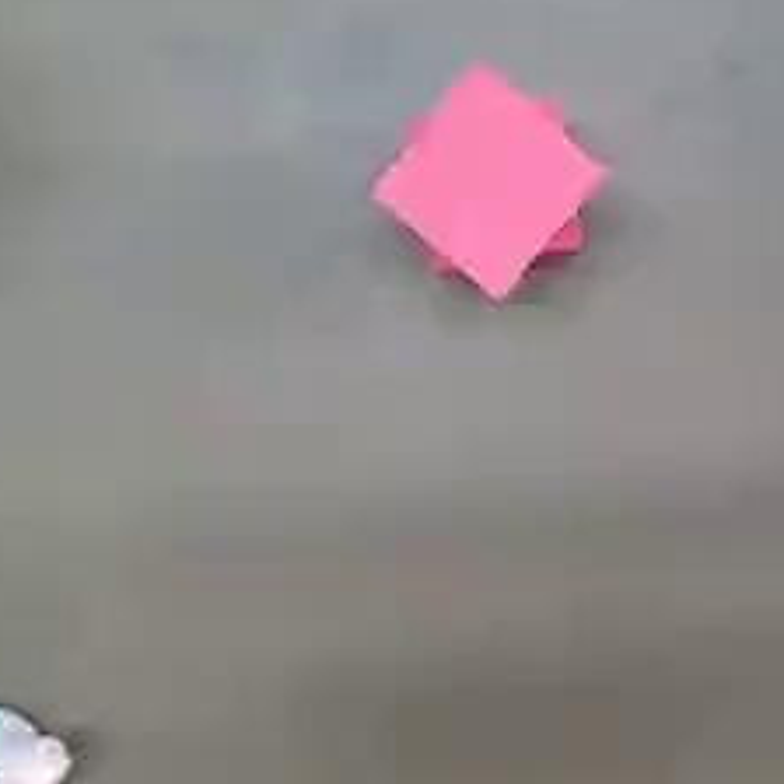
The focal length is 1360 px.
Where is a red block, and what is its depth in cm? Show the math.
Location: (491, 183)
Edge pixels: (428, 252), (562, 118)
Apparent size = sqrt((562 - 428)^2 + (252 - 118)^2) = 190 px
Real size: about 6.6 cm
Depth = focal length * real size / apparent size = 1360 * 6.6 / 190 = 47.2 cm
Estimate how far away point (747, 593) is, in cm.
62.5
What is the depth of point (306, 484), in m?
0.61
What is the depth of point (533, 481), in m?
0.61
